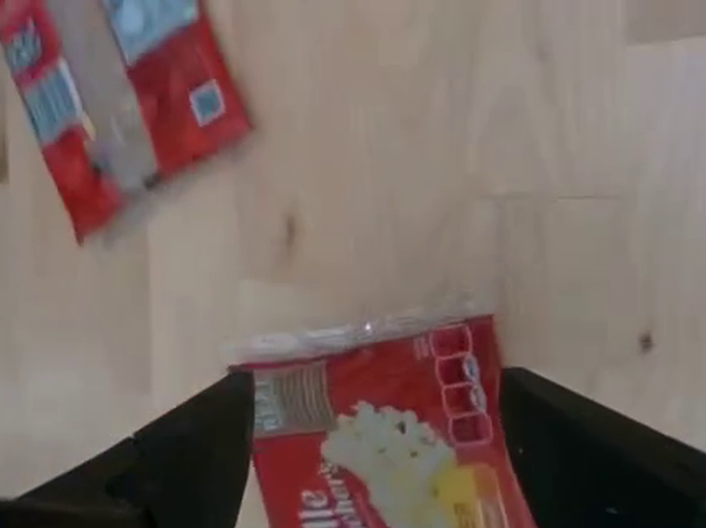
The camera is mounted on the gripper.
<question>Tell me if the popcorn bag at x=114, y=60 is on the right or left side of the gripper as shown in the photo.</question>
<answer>left</answer>
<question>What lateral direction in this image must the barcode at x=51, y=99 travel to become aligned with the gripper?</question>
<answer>right</answer>
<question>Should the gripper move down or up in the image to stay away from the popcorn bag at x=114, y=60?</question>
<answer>down</answer>
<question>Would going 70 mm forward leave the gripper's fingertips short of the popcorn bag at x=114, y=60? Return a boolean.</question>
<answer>True</answer>
